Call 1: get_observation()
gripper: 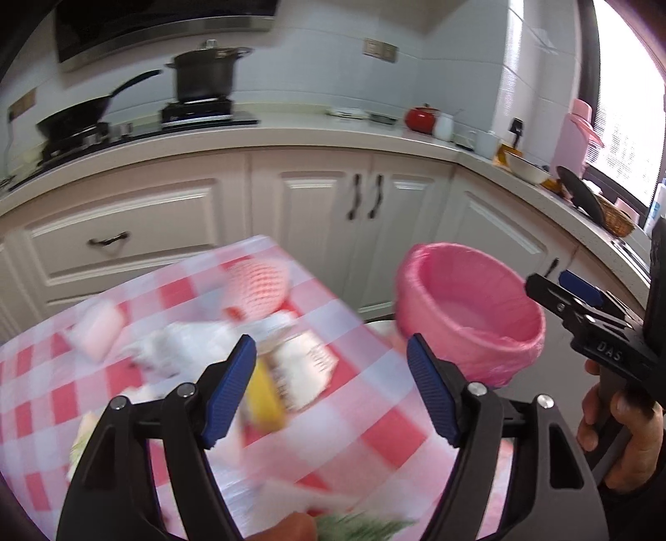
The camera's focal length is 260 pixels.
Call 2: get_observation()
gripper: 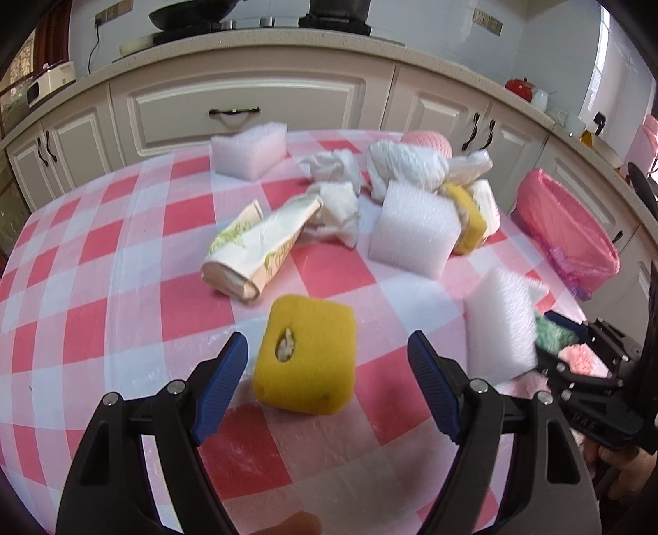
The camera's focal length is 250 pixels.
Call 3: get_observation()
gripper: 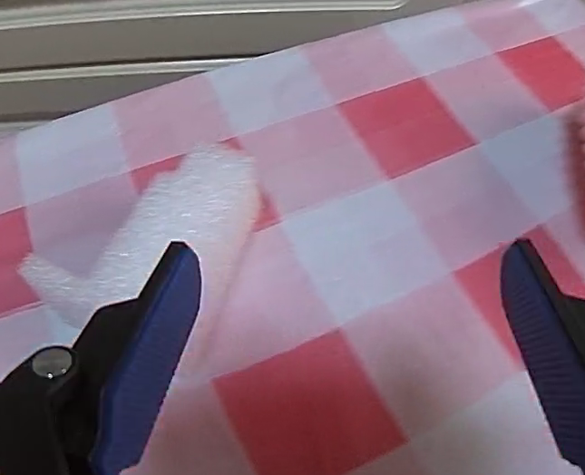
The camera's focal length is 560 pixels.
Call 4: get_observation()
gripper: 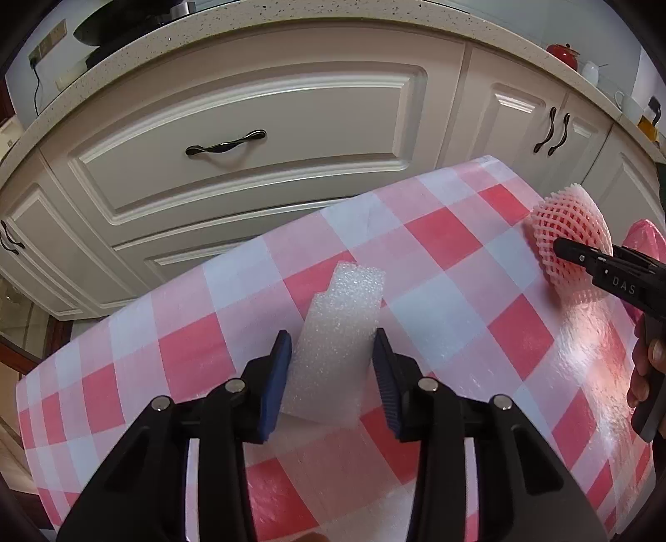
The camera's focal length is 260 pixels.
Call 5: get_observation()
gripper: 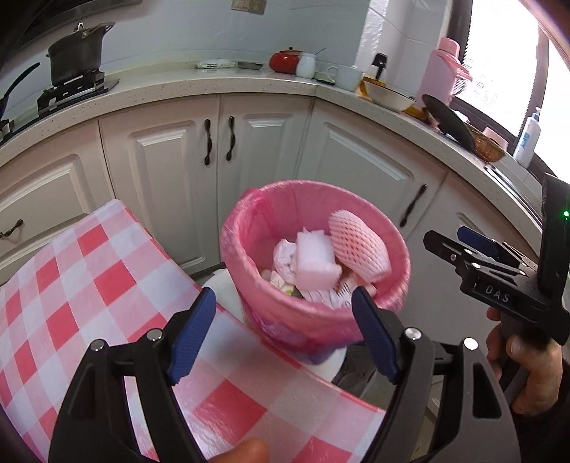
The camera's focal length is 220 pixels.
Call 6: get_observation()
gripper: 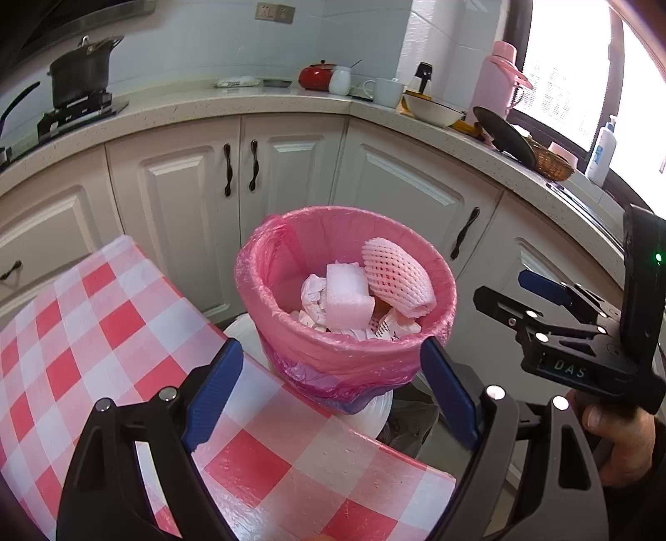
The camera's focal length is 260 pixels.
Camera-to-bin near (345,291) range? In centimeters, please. About 30.5 cm
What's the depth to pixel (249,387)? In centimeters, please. About 22.4 cm
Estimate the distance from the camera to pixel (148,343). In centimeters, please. About 22.7 cm
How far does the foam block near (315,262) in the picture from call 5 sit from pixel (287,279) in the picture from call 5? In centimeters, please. About 8.3 cm
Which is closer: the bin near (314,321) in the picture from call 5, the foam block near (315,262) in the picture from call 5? The bin
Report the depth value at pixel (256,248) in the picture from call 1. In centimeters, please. About 45.8 cm
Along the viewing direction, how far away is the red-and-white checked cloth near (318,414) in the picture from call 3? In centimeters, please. About 21.5 cm
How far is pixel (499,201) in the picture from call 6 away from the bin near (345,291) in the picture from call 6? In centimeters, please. About 35.5 cm
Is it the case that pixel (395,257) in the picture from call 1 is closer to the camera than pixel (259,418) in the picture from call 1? No
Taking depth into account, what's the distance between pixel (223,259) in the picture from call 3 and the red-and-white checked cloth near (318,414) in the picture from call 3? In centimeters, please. About 7.2 cm
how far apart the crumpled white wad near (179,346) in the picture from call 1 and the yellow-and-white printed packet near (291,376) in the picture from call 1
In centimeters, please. About 11.1 cm
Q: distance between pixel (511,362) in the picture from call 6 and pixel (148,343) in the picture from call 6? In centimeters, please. About 66.3 cm
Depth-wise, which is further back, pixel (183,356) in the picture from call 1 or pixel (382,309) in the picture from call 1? Pixel (382,309) in the picture from call 1
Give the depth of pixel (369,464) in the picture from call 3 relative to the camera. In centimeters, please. About 20.5 cm
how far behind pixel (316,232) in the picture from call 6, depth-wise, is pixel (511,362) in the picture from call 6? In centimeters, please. About 7.9 cm
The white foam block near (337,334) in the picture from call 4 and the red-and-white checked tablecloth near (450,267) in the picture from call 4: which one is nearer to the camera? The white foam block
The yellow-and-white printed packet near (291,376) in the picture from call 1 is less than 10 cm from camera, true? No
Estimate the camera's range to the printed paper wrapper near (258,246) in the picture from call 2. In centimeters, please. About 15.4 cm
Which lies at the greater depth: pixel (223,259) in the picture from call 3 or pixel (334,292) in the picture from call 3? Pixel (334,292) in the picture from call 3
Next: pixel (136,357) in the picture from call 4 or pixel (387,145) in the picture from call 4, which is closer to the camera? Pixel (136,357) in the picture from call 4
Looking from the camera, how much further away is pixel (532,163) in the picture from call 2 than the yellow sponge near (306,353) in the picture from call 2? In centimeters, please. About 48.4 cm
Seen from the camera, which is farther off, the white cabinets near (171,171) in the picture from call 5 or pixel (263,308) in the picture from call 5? The white cabinets near (171,171) in the picture from call 5
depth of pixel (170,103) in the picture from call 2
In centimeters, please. About 43.8 cm
